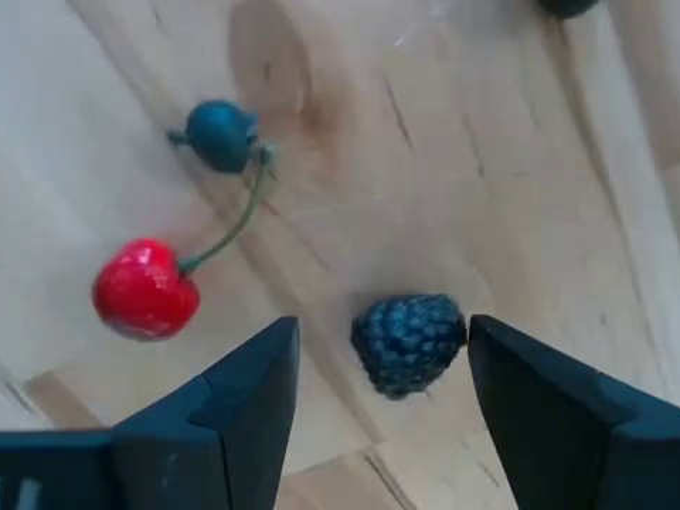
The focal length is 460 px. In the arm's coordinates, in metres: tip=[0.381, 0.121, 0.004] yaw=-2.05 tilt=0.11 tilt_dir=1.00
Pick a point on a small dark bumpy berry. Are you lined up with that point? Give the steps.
Small dark bumpy berry: at (408, 339)
Where the gripper would land: (393, 335)
Gap right in the picture: about 0.004 m
Gap up in the picture: about 0.002 m
Picture right, in the arm's axes = (cos(yaw), sin(yaw)) = (cos(-2.05), sin(-2.05)) = (-0.461, -0.887)
Picture up, in the arm's axes = (-sin(yaw), cos(yaw)) = (0.887, -0.461)
Move = gap right * picture right + gap up * picture up = 0.004 * (-0.461, -0.887) + 0.002 * (0.887, -0.461) = (0.000, -0.004) m
Goal = tip + move = (0.381, 0.121) + (0.000, -0.004) = (0.381, 0.117) m
Length of the move = sqrt(0.000^2 + (-0.004)^2) = 0.004 m
Lined up (within 0.02 m)? 0.004 < 0.02, so yes
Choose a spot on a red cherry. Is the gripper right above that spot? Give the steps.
Red cherry: at (146, 299)
Where the gripper would land: (393, 335)
Gap right in the picture: about -0.053 m
Gap up in the picture: about 0.012 m
Picture right, in the arm's axes = (cos(yaw), sin(yaw)) = (cos(-2.05), sin(-2.05)) = (-0.461, -0.887)
Picture up, in the arm's axes = (-sin(yaw), cos(yaw)) = (0.887, -0.461)
Move = gap right * picture right + gap up * picture up = -0.053 * (-0.461, -0.887) + 0.012 * (0.887, -0.461) = (0.035, 0.041) m
Goal = tip + move = (0.381, 0.121) + (0.035, 0.041) = (0.416, 0.162) m
Length of the move = sqrt(0.035^2 + 0.041^2) = 0.054 m
Lined up (within 0.02 m)? 0.054 >= 0.02, so no
